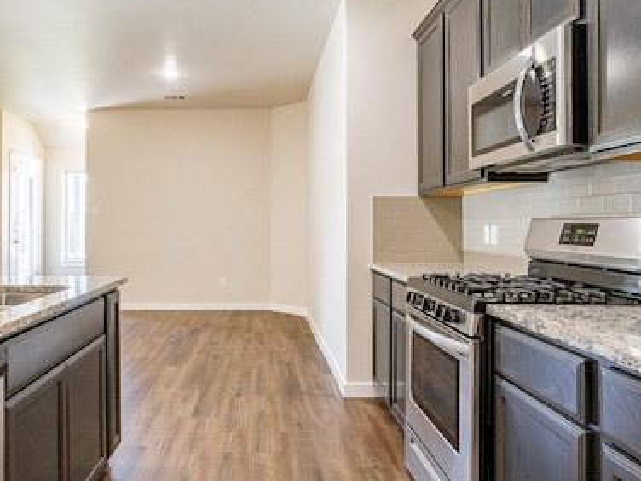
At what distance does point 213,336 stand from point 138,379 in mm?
1526

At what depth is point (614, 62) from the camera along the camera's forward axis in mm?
1698

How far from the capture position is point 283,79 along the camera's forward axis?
5.56 metres

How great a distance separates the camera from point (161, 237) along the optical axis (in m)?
6.79

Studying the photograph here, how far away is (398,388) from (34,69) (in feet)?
15.2

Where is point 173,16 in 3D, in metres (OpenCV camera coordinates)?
(-1.11, -1.67, 3.83)

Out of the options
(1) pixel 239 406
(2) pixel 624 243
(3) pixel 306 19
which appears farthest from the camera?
(3) pixel 306 19

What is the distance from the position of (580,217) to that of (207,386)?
99.9 inches

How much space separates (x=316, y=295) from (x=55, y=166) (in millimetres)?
5625

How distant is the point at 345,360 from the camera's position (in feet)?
11.6

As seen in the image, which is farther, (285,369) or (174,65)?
(174,65)

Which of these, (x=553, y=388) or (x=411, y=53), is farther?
(x=411, y=53)

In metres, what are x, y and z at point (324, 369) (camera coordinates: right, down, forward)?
(0.01, 1.01, 4.13)

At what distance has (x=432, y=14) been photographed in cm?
320

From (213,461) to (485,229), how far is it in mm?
2009

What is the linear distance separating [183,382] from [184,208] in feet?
11.8

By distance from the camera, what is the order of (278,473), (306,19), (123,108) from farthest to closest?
(123,108)
(306,19)
(278,473)

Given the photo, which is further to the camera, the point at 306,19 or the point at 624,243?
the point at 306,19

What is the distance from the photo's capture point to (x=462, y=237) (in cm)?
356

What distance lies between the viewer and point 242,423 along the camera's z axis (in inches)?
115

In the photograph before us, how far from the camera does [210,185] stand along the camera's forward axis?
6.84 meters

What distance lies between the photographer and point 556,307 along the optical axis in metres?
1.64

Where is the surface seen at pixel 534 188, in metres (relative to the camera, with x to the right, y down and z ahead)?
(1.02, -0.25, 2.71)
